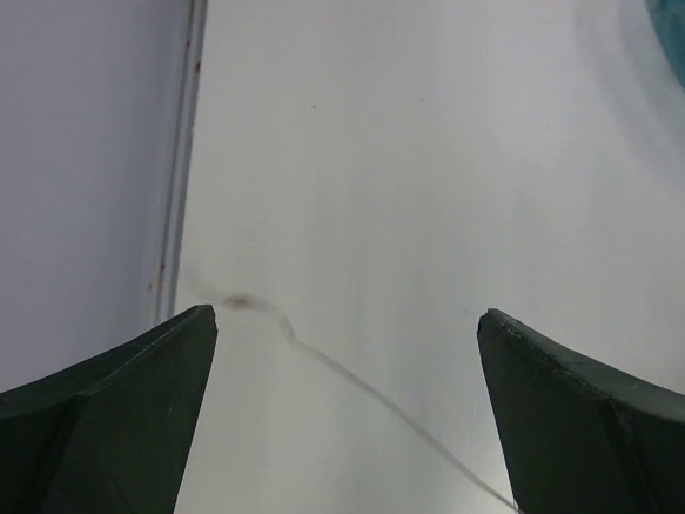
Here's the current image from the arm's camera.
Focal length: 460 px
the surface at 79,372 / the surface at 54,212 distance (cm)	40
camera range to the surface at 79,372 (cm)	9
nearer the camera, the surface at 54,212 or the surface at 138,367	surface at 138,367
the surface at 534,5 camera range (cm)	44
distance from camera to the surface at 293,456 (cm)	41
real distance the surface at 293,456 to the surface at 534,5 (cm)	48
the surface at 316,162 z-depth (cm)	47
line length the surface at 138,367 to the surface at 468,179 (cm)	37
